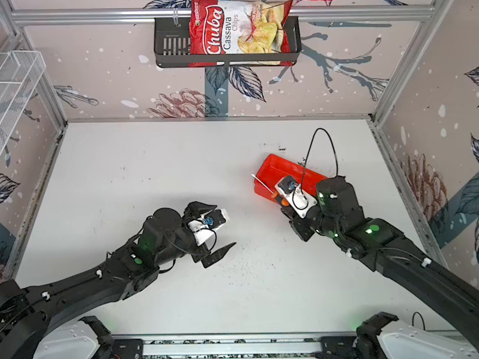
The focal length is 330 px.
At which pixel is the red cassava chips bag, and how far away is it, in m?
(217, 26), 0.892 m
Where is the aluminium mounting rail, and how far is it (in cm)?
(258, 356), 75.7 cm
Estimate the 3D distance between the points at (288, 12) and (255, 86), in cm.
33.9
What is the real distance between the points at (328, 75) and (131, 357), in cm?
101.9
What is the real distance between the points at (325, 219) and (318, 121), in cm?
65.2
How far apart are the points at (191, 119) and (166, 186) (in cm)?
32.4
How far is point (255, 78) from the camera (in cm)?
115.7
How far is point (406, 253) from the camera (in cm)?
53.5
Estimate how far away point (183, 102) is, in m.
1.23
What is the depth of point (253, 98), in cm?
122.1
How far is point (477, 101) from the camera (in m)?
0.80
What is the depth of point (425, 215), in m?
1.02
